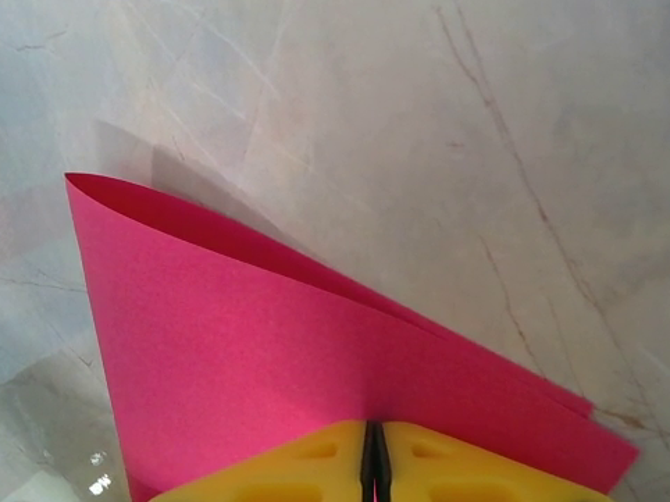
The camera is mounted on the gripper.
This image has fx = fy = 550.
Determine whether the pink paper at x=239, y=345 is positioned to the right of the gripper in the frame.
no
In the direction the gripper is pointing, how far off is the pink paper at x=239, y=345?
about 12 mm
